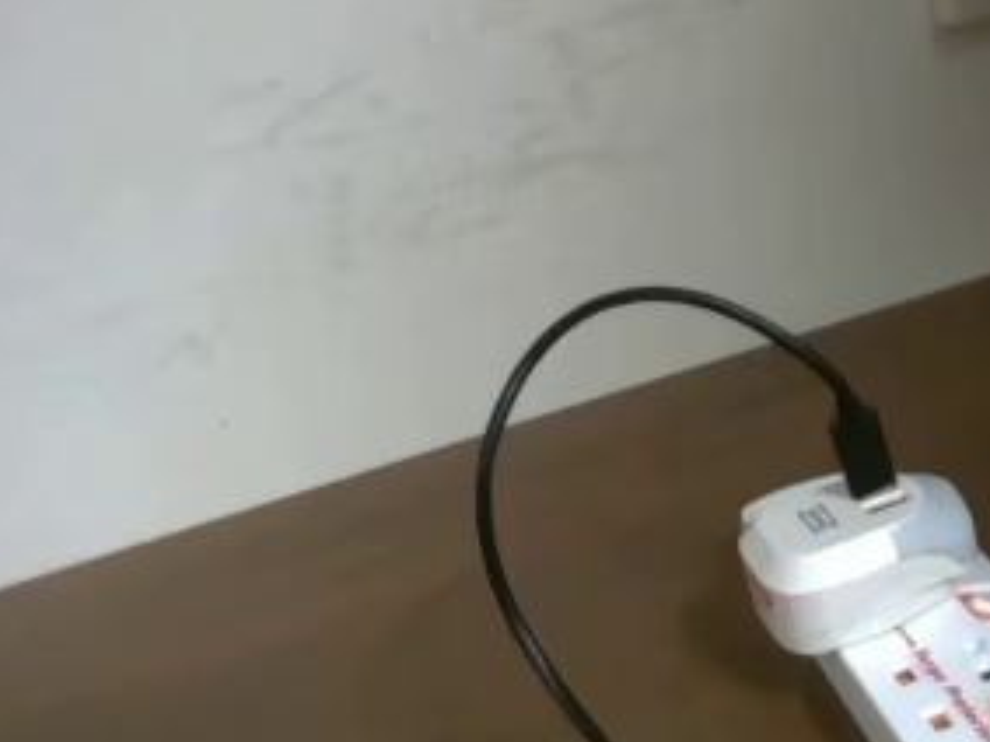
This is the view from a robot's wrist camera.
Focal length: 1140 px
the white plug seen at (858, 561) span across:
0.070 metres
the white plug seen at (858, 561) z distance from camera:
0.345 metres
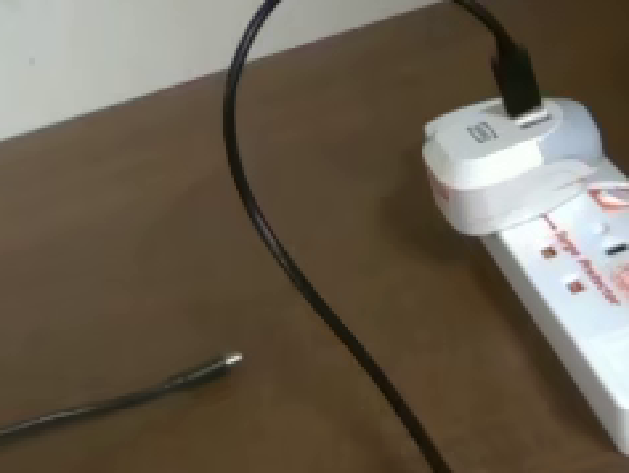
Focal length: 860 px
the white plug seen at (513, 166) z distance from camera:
0.345 metres
